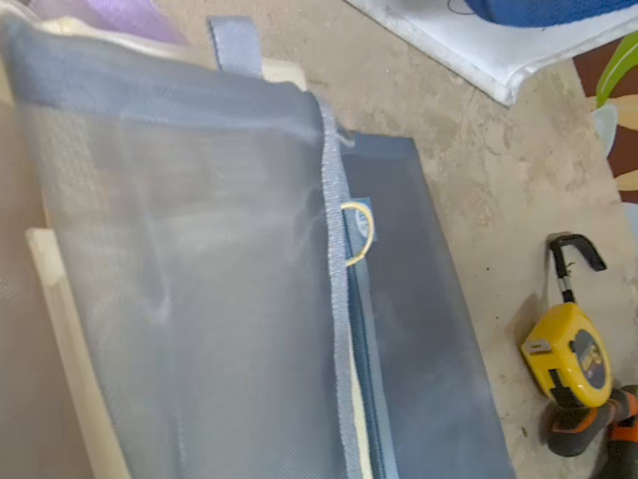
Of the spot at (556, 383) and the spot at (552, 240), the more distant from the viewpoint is the spot at (552, 240).
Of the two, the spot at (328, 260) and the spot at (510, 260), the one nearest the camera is the spot at (328, 260).
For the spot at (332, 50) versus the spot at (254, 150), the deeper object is the spot at (332, 50).
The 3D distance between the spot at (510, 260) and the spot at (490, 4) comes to 0.166 metres.
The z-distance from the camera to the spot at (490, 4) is 0.281 metres.
